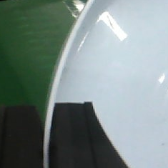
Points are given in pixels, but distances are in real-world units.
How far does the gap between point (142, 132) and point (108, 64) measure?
33mm

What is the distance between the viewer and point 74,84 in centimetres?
14.3

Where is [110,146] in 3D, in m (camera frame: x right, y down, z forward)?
(0.007, 0.016, 0.099)

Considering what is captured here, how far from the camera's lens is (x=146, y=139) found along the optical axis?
0.522 feet

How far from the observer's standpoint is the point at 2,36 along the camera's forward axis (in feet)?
1.86

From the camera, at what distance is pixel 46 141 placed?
4.08 inches

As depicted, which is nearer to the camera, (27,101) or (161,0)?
(161,0)

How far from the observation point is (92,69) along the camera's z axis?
0.486 feet

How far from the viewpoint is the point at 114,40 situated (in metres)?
0.15

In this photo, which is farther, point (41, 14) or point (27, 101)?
point (41, 14)

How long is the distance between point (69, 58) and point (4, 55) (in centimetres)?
41.9

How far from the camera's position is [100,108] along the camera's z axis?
5.91 inches

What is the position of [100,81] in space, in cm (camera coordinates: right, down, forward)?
(0.7, -0.1, 15.0)

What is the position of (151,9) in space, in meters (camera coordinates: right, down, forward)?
(0.030, -0.033, 0.159)

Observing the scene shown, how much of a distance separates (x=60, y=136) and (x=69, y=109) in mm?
14

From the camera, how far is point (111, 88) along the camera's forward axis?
0.499 feet

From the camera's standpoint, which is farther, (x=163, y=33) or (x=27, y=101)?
(x=27, y=101)

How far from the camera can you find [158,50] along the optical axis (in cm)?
16.2

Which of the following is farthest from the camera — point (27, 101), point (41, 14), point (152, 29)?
point (41, 14)

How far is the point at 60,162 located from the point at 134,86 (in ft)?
0.24

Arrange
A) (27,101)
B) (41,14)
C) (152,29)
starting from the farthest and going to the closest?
1. (41,14)
2. (27,101)
3. (152,29)

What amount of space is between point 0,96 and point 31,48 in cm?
11.1
